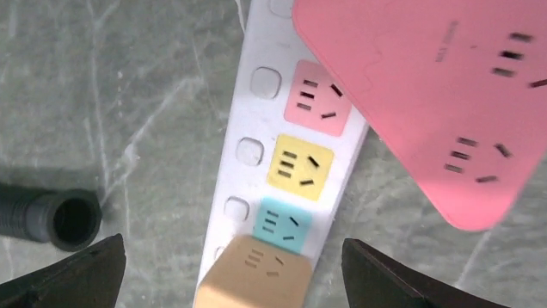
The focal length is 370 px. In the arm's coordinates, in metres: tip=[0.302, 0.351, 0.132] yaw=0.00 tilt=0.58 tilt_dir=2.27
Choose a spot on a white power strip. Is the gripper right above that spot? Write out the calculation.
White power strip: at (296, 130)
Where the gripper would land: (296, 172)
Offset right in the image: about -0.001 m
Offset up in the image: about 0.025 m
Image right, in the arm's axes = (cos(yaw), sin(yaw)) = (cos(0.00), sin(0.00)) = (1.000, 0.000)
Image up, in the arm's axes = (-sin(yaw), cos(yaw)) = (0.000, 1.000)
Move = offset right * image right + offset up * image up = -0.001 * (1.000, 0.000) + 0.025 * (0.000, 1.000) = (-0.001, 0.025) m
Target = tip + move = (0.302, 0.351) + (-0.001, 0.025) = (0.301, 0.376) m
Distance to move = sqrt((-0.001)^2 + 0.025^2) = 0.025 m
Lined up (within 0.02 m)? 0.025 >= 0.02, so no
